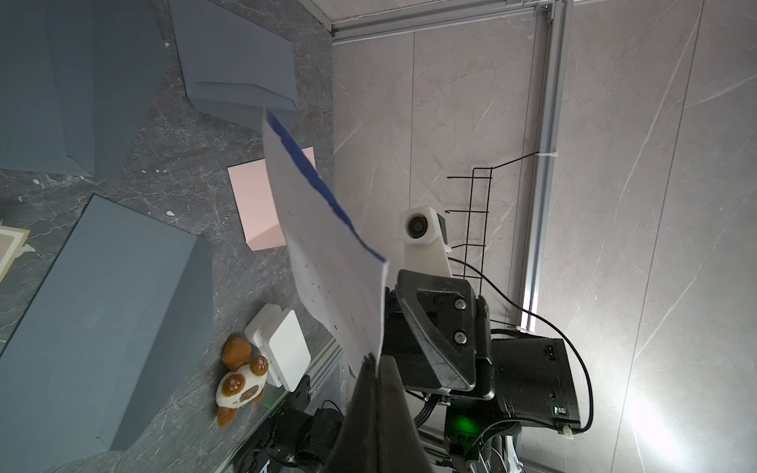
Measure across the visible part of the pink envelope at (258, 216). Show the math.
True size ≈ 13.6 cm
Edge pixels: (245, 163), (267, 248)
Size in the image = sqrt((267 - 245)^2 + (248 - 163)^2) = 88 px
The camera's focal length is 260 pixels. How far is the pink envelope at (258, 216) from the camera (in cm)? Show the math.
Distance = focal length * true size / size in the image = 260 * 13.6 / 88 = 40.2 cm
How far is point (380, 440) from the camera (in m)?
0.06
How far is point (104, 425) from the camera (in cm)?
26.7
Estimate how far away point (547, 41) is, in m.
0.53
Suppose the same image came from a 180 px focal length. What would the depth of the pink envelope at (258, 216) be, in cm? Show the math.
Distance = focal length * true size / size in the image = 180 * 13.6 / 88 = 27.8 cm
